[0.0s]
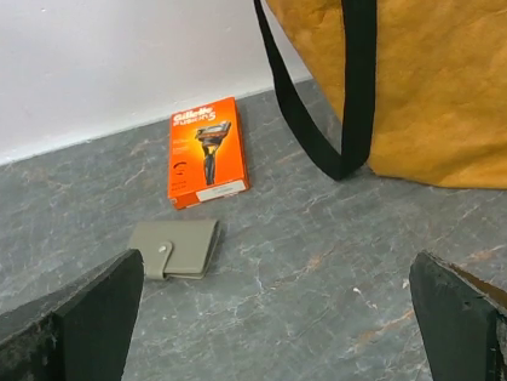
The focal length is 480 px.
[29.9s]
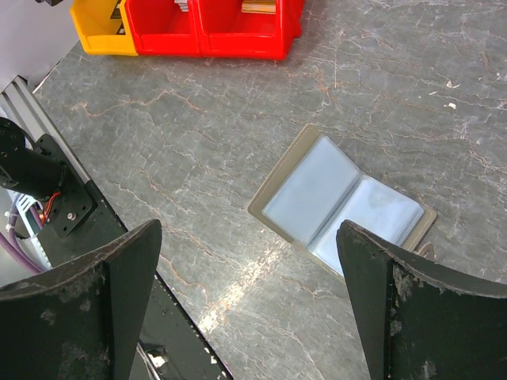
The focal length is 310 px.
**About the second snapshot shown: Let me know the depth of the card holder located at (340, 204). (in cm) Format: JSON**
{"result_cm": 30.7}

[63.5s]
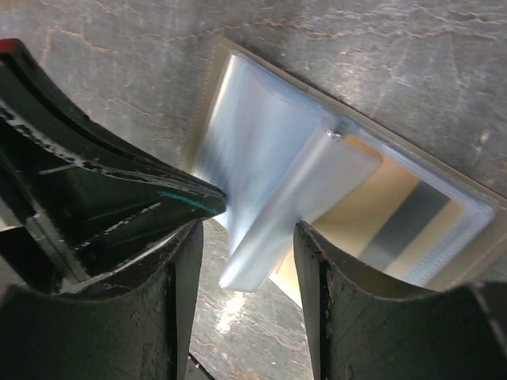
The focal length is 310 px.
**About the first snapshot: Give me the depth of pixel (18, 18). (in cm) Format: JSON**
{"result_cm": 67.6}

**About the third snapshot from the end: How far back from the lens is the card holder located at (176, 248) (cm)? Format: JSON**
{"result_cm": 53.6}

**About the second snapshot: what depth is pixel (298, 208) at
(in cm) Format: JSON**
{"result_cm": 29.5}

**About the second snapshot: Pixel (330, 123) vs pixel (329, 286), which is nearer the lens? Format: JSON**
{"result": "pixel (329, 286)"}

